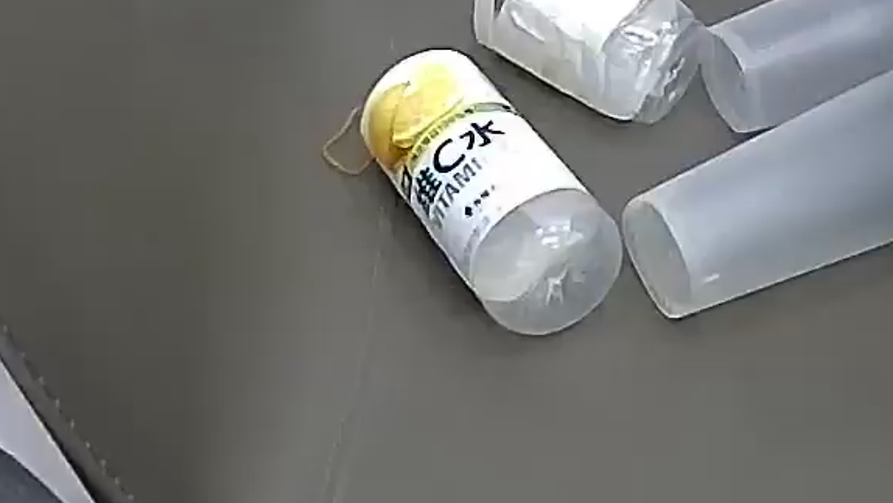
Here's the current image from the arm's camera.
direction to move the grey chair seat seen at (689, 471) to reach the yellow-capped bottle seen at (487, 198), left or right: left
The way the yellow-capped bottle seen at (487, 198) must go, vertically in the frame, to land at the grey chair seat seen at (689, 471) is down.
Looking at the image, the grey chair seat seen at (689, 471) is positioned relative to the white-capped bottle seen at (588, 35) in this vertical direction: down.
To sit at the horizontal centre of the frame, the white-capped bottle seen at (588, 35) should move left.
